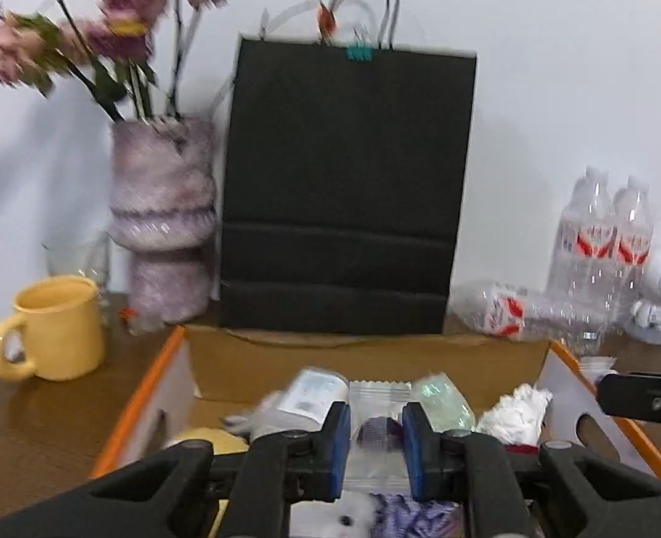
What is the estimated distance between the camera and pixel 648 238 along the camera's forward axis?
1.693ft

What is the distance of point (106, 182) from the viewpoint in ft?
1.969

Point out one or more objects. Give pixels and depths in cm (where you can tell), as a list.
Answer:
- black paper bag (347, 183): 47.2 cm
- pale green bottle (443, 396): 30.5 cm
- clear packet (378, 399)
- orange-edged cardboard box (147, 399): 27.6 cm
- yellow mug (52, 328): 38.0 cm
- white bottle (313, 390): 30.3 cm

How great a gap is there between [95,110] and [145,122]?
0.203 metres

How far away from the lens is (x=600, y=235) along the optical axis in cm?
52.5

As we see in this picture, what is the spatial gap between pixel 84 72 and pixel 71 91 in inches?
6.79

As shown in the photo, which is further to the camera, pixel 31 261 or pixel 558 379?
pixel 31 261

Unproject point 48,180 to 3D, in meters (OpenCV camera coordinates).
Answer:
(-0.435, -0.140, 0.603)

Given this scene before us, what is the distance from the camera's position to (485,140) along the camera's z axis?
0.555 meters

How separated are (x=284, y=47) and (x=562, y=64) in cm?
35.9

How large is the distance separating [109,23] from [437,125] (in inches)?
13.14

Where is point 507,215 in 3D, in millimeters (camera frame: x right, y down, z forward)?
(235, -75, 583)

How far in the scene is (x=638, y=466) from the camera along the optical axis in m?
0.231

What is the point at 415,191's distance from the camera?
46.6 cm

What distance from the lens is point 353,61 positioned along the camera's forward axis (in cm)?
44.4

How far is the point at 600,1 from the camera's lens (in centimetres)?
47.5

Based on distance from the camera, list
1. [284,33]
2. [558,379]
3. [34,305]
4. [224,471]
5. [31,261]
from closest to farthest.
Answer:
[224,471] → [558,379] → [34,305] → [284,33] → [31,261]

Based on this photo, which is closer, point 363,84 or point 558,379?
point 558,379
